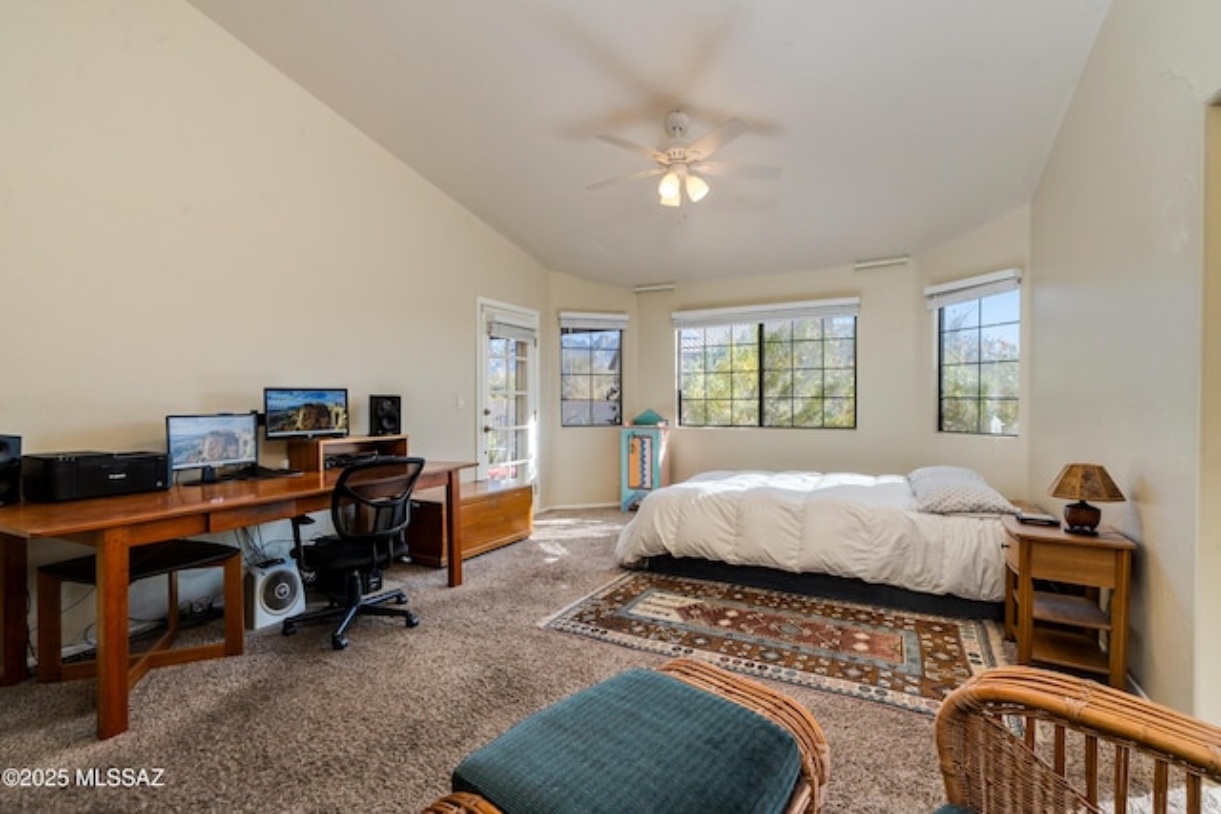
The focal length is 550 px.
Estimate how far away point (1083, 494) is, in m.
2.225
